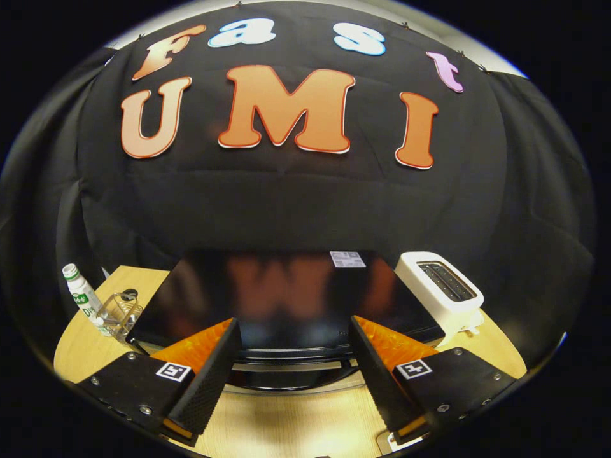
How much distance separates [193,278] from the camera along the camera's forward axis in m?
0.221

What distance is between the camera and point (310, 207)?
1.815ft

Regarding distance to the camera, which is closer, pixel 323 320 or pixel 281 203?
pixel 323 320

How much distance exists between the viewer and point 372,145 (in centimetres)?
50.6

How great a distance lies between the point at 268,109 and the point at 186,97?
253mm

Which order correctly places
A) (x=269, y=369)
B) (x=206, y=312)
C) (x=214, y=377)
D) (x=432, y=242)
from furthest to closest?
(x=432, y=242)
(x=206, y=312)
(x=269, y=369)
(x=214, y=377)

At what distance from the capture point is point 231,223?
1.826 ft

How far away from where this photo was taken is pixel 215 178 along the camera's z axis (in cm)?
50.2

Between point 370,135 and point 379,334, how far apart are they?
0.546m

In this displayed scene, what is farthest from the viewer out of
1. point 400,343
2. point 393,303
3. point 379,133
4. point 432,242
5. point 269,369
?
point 432,242

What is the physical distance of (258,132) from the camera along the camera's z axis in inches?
18.22

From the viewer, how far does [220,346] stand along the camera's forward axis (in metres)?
0.094

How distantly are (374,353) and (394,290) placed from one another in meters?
0.158

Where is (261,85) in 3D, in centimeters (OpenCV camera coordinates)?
(-10.5, -43.2, 40.9)

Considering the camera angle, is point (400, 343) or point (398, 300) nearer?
point (400, 343)

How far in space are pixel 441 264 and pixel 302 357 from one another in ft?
1.151

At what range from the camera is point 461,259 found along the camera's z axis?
69.1 centimetres

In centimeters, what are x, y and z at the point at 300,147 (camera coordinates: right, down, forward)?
(-0.9, -23.5, 48.7)

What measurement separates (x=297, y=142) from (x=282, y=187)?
13.8 cm

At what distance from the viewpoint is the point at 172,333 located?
0.134m

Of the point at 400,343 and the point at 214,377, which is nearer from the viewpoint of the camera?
the point at 214,377

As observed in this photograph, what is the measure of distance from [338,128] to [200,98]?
0.388 meters

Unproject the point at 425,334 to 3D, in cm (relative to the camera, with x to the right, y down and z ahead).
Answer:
(12.2, 11.7, 15.7)
